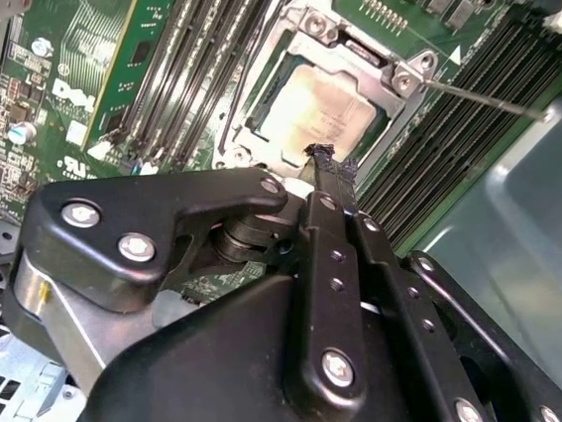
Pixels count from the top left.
> Guess how far the spot at pixel x=286, y=375 is from the lens. No need to be exact. Tell me briefly.
Looks like 6 cm.
> Which is at less depth: the spot at pixel x=161, y=282 or the spot at pixel x=19, y=144? Tell me briefly.
the spot at pixel x=161, y=282
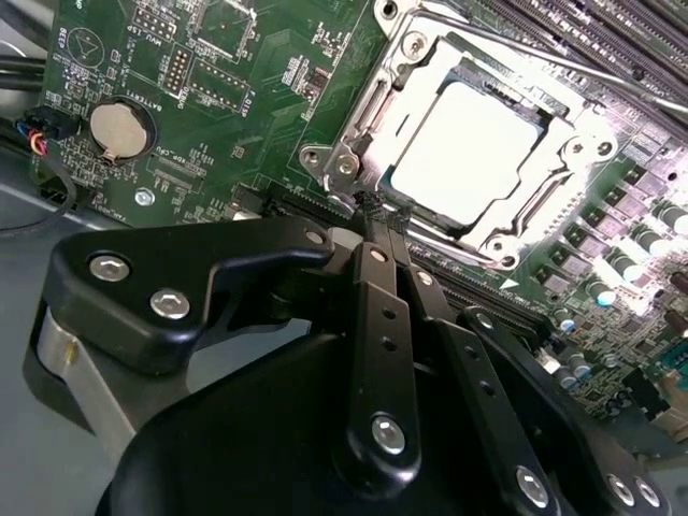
> Guess how far the spot at pixel x=624, y=309 is from the lens. No need to be exact. Tell me briefly.
Looks like 19 cm.
> Which is at less depth: the spot at pixel x=342, y=220 or the spot at pixel x=464, y=397? Tell me briefly.
the spot at pixel x=464, y=397
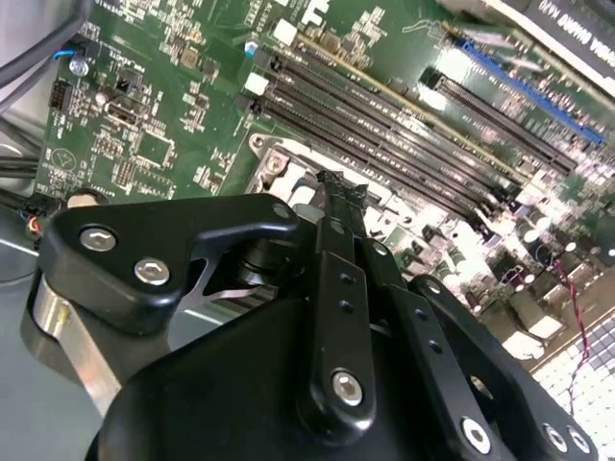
> Guess how far the spot at pixel x=486, y=95 is from the lens. No need to be exact. Tell me briefly.
Looks like 18 cm.
> Which is at less depth: the spot at pixel x=422, y=369 or the spot at pixel x=566, y=370? Tell me briefly.
the spot at pixel x=422, y=369
